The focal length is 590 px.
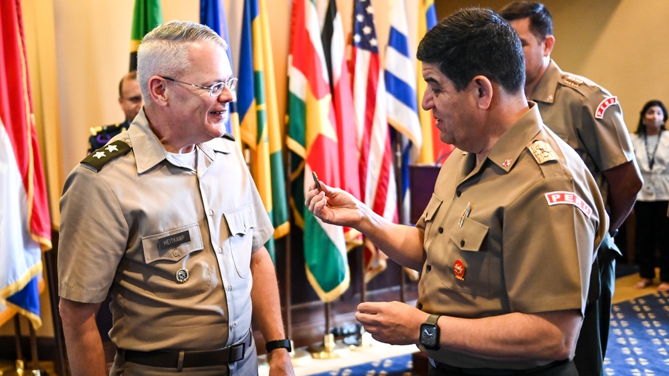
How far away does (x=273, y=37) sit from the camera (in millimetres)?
4066

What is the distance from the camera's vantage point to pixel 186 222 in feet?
4.96

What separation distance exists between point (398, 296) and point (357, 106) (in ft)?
4.93

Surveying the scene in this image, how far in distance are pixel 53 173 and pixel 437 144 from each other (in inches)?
102

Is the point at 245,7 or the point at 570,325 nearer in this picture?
the point at 570,325

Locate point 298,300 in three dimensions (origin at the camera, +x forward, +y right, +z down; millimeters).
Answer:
(4180, -257, 795)

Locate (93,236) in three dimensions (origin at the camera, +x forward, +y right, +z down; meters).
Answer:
(1.39, -0.56, 0.11)

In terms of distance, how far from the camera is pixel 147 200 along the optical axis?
1459mm

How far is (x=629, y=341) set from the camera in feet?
13.4

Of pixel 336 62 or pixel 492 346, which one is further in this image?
pixel 336 62

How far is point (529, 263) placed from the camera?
3.92 ft

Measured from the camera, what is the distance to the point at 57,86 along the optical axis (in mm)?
3498

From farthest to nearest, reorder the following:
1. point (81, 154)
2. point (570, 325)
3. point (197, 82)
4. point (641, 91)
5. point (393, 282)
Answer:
1. point (641, 91)
2. point (393, 282)
3. point (81, 154)
4. point (197, 82)
5. point (570, 325)

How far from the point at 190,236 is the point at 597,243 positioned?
0.98 metres

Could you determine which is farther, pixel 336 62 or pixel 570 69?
pixel 570 69

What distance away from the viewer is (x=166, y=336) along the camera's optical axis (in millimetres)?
1474

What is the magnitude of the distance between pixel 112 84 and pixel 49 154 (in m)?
0.56

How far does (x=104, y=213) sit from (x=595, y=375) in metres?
1.66

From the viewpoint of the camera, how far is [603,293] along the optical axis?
7.12ft

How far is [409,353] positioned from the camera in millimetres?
3893

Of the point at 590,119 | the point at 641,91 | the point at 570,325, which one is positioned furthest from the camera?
the point at 641,91

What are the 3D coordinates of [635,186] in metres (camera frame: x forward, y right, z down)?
(2.20, 1.12, 0.00)

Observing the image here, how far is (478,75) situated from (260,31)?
8.95 ft
